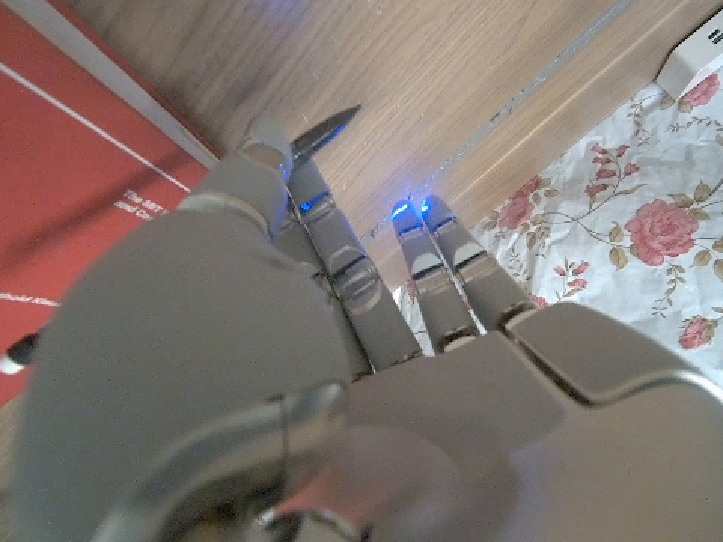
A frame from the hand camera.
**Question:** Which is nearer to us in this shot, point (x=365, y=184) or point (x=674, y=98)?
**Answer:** Point (x=365, y=184).

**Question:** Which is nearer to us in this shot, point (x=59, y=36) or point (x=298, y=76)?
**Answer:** Point (x=59, y=36).

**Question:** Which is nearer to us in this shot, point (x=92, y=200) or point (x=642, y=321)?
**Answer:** Point (x=92, y=200).

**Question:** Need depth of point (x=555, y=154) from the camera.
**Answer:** 506 mm.

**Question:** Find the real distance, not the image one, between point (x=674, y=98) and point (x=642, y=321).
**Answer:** 305 mm.

